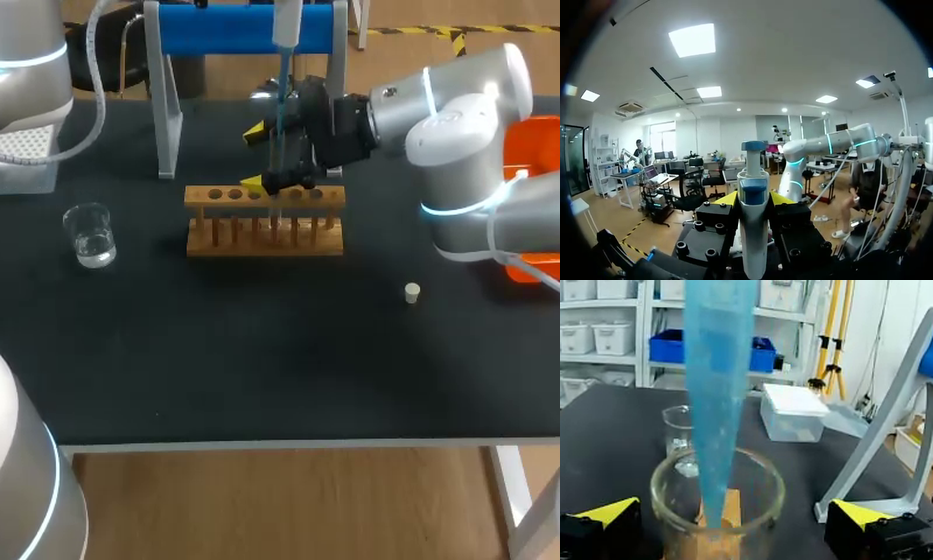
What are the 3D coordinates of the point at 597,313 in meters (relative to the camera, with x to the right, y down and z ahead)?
(-1.304, -0.927, 1.896)

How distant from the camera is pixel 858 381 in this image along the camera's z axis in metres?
2.423

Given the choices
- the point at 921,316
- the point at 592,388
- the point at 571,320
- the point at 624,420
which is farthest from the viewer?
the point at 921,316

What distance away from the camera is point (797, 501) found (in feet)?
1.092

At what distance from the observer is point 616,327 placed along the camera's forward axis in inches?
62.41

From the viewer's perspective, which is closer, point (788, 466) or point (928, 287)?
point (788, 466)

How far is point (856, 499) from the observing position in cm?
34.7

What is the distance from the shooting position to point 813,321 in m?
1.626

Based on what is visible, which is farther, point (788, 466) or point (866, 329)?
point (866, 329)

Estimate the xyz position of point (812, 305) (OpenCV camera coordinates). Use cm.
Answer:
(52.6, -90.0, 188.3)

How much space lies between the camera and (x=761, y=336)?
2186 millimetres

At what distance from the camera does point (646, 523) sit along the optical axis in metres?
0.263

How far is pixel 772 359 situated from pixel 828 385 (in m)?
0.544

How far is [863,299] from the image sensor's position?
6.764ft

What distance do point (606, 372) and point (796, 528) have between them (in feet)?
6.904

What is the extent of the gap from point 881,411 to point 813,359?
159.3cm

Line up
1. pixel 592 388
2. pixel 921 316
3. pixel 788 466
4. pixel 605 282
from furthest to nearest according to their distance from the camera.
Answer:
pixel 921 316
pixel 605 282
pixel 592 388
pixel 788 466

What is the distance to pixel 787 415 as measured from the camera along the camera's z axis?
0.448 metres

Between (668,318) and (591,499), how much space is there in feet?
6.839

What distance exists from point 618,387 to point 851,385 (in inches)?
90.55

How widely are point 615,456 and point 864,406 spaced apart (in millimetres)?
2512

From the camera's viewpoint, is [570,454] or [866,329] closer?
[570,454]

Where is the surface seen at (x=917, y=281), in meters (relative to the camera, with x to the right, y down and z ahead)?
(1.782, -1.394, 1.987)
